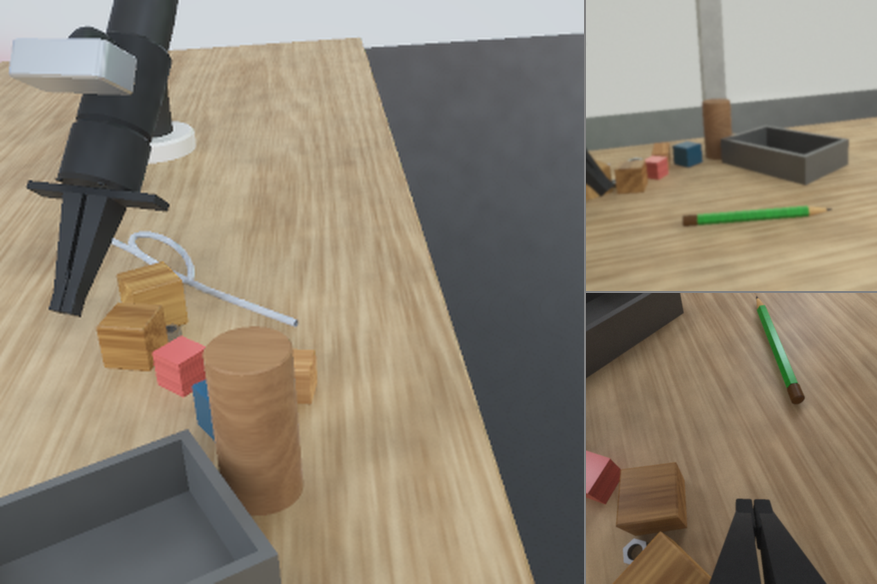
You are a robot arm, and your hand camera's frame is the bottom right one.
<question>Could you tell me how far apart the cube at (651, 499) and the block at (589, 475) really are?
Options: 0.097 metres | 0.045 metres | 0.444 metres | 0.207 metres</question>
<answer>0.045 metres</answer>
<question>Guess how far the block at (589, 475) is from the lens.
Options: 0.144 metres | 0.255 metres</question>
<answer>0.144 metres</answer>
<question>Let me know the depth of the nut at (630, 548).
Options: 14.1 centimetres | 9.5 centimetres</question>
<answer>14.1 centimetres</answer>
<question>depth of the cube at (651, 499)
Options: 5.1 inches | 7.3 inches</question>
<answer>5.1 inches</answer>
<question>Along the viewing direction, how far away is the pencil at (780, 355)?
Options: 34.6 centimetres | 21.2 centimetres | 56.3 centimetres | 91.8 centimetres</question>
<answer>21.2 centimetres</answer>
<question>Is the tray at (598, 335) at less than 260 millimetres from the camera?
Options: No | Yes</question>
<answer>Yes</answer>
